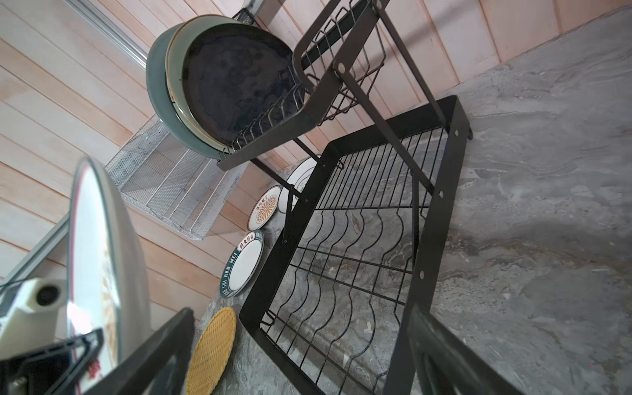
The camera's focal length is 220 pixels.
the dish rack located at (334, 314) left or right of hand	Right
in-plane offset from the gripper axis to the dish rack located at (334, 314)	5.6 cm to the right, 22.3 cm down
